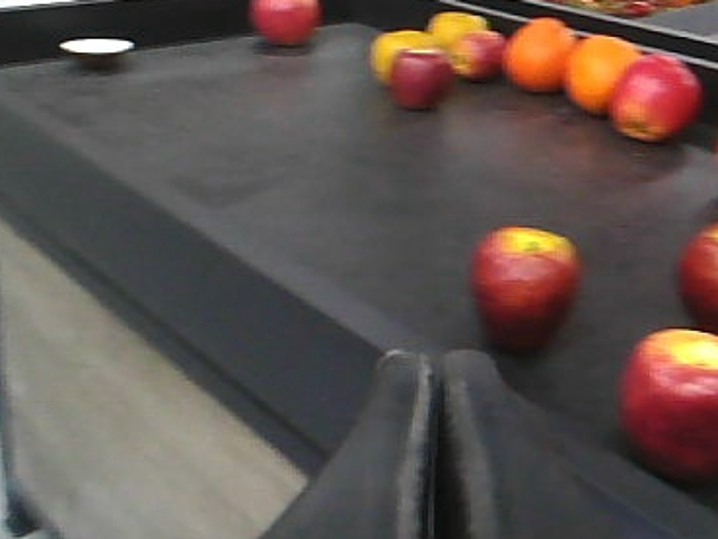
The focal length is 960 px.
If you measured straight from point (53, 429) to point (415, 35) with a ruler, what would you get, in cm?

About 65.0 cm.

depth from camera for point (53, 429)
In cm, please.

About 120.4 cm.

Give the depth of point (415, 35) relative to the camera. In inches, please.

About 48.0 in.

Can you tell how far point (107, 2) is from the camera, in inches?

About 51.4 in.

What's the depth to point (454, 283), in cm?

About 74.4 cm.

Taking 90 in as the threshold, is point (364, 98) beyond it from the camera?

No.

